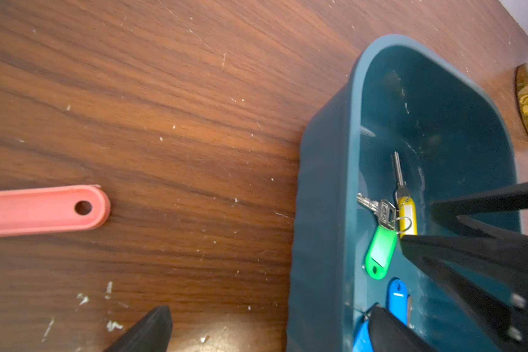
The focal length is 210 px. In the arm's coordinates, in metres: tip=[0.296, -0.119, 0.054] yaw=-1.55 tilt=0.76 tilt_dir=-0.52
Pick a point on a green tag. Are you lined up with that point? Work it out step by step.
Green tag: at (377, 259)
Where the gripper would land if it went straight down: (239, 287)
Error right in the image ≈ 0.114 m
Error up in the image ≈ 0.009 m
Image right, in the arm's axes = (cos(yaw), sin(yaw)) = (cos(-1.55), sin(-1.55)) = (0.021, -1.000)
Image up, in the arm's axes = (-sin(yaw), cos(yaw)) = (1.000, 0.021)
Move = error right * image right + error up * image up = 0.114 * (0.021, -1.000) + 0.009 * (1.000, 0.021) = (0.011, -0.114) m
New position = tip + move = (0.296, -0.119) + (0.011, -0.114) = (0.307, -0.233) m
Distance to move = sqrt(0.011^2 + (-0.114)^2) = 0.115 m
Lined up (within 0.02 m)? 0.115 >= 0.02, so no
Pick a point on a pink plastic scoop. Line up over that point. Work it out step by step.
Pink plastic scoop: at (70, 208)
Where the gripper would land if it went straight down: (239, 287)
Error right in the image ≈ -0.083 m
Error up in the image ≈ 0.043 m
Image right, in the arm's axes = (cos(yaw), sin(yaw)) = (cos(-1.55), sin(-1.55)) = (0.021, -1.000)
Image up, in the arm's axes = (-sin(yaw), cos(yaw)) = (1.000, 0.021)
Move = error right * image right + error up * image up = -0.083 * (0.021, -1.000) + 0.043 * (1.000, 0.021) = (0.041, 0.084) m
New position = tip + move = (0.296, -0.119) + (0.041, 0.084) = (0.337, -0.035) m
Distance to move = sqrt(0.041^2 + 0.084^2) = 0.093 m
Lined up to begin with (within 0.02 m)? 0.093 >= 0.02, so no
